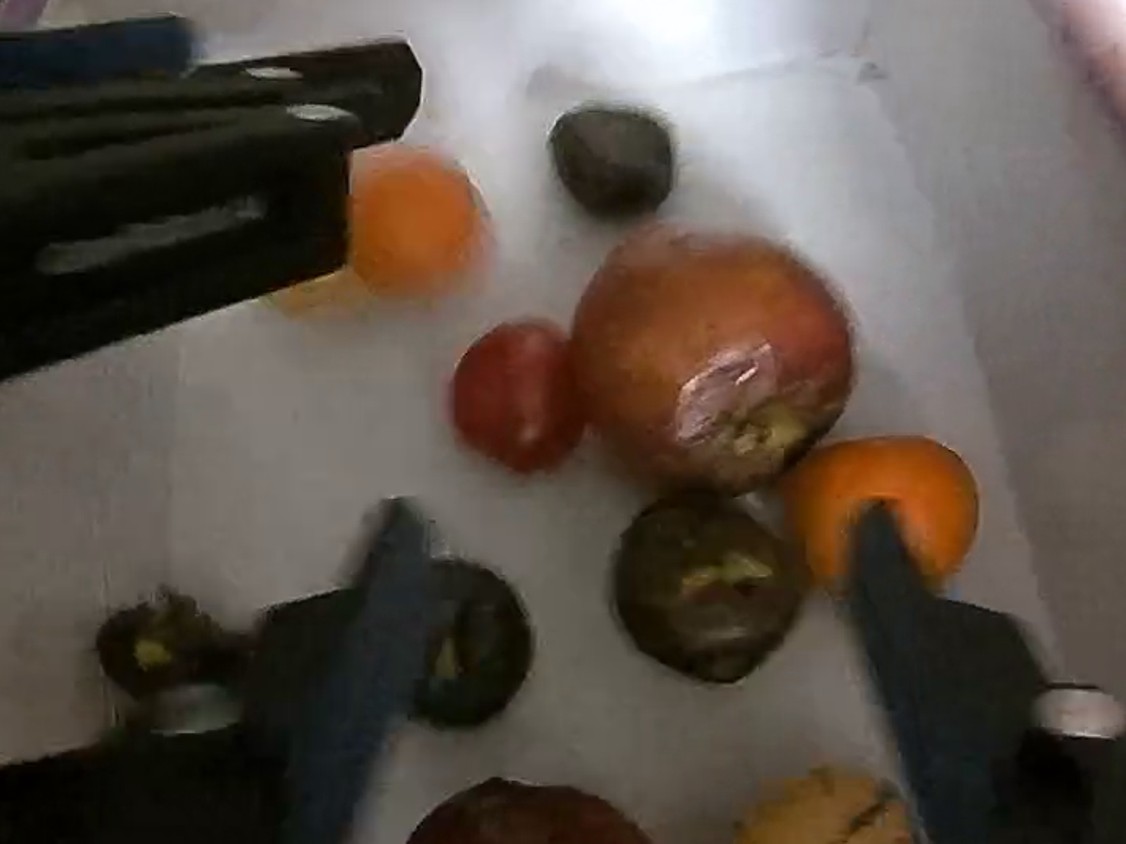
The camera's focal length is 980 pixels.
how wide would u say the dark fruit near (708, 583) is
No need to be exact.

It's about 0.04 m across.

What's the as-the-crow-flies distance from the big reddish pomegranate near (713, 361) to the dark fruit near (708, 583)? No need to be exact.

Approximately 0.05 m.

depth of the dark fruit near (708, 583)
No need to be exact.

0.21 m.

